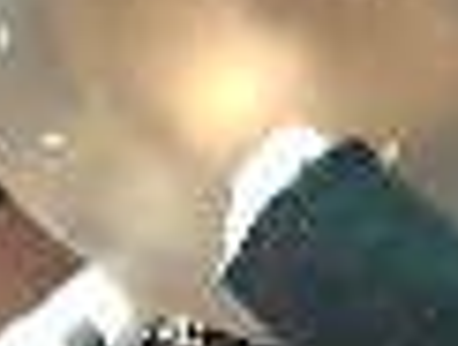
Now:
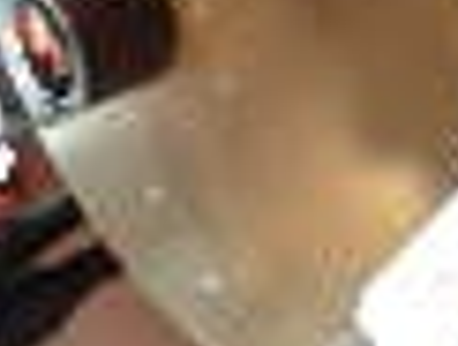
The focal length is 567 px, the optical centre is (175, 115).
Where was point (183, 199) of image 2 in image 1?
[39, 39]
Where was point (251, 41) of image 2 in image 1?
out of view
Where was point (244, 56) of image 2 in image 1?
out of view
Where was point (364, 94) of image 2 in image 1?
out of view
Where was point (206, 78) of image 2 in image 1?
out of view
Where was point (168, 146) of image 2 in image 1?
out of view
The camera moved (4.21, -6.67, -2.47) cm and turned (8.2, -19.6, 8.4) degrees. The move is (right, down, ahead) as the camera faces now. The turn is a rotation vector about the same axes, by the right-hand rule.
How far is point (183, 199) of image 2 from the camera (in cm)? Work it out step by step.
In image 1: (39, 39)
Lens distortion: small
Without the rotation = (39, 39) rotated by (-8.2, 19.6, -8.4) degrees = (232, 128)
Shift in y = 128 - 199 = -71 px
Pixels from centre = 128 - 115 = 13 px
Depth = (focal length * move down - pixels from centre * move ahead) / shift = (567 * (-6.67) - 13 * (-2.47)) / (-71) = (-3781.89 - (-32.11)) / (-71) = -3749.78 / (-71) = 52.8 cm
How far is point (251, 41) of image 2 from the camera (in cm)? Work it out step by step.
In image 1: out of view, so can't triangulate
Depth ≈ 39.1 cm
